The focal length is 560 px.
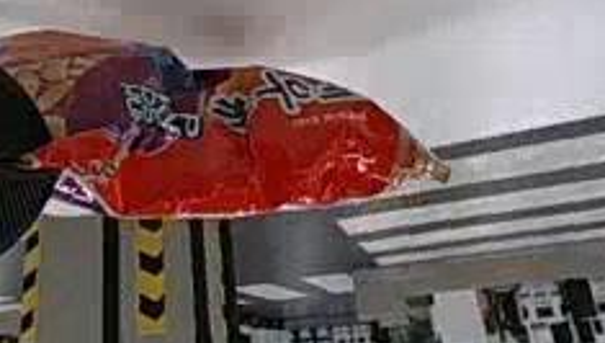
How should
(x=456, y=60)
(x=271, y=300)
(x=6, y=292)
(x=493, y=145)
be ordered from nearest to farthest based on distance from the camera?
(x=456, y=60) < (x=493, y=145) < (x=6, y=292) < (x=271, y=300)

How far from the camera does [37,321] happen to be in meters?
2.421

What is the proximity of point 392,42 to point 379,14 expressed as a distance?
1.53 inches

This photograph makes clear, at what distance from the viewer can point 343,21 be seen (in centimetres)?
36.3

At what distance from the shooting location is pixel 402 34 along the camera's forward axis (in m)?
0.386

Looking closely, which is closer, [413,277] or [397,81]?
[397,81]

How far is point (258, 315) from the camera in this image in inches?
446.95

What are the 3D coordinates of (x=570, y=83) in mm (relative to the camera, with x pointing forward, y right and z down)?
(489, 216, -72)

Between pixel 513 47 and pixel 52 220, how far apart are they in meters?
2.554

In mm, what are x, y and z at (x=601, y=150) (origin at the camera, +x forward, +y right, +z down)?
(3211, 1566, -113)

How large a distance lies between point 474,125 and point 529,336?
9.712m

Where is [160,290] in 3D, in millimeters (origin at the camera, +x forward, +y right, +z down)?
(2369, -614, 513)

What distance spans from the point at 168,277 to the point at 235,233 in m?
1.676

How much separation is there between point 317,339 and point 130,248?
12.356 m

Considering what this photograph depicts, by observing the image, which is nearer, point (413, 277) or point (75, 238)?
point (75, 238)

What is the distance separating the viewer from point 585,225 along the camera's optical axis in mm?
5236

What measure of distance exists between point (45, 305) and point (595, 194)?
363.4 centimetres

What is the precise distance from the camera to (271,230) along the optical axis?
167.20 inches

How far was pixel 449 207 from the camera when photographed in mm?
4128

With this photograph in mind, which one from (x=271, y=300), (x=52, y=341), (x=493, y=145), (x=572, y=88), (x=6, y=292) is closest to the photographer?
(x=572, y=88)

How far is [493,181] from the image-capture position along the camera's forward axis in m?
3.600

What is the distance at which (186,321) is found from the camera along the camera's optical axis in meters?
2.644

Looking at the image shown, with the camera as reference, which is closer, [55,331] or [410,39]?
[410,39]
